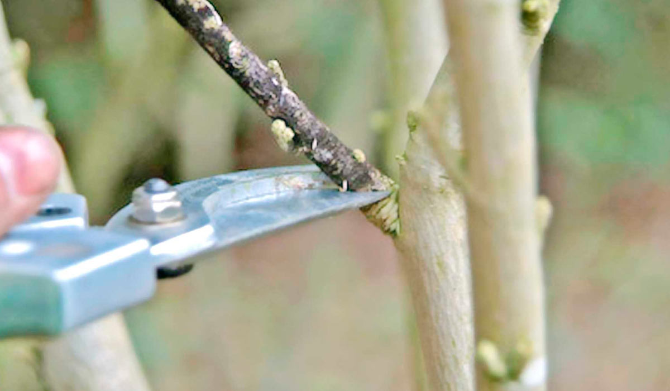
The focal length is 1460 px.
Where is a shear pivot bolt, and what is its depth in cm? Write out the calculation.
Location: (157, 203)
Opposite edges: (133, 199), (183, 209)
Size in pixels = √((183 − 133)² + (209 − 199)²) = 51 px
Physical size ≈ 1.2 cm
Distance from the camera = focal length × physical size / size in pixels = 1460 × 1.2 / 51 = 34.4 cm
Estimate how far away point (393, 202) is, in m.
0.406
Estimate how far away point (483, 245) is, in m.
0.292
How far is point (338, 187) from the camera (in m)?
0.401
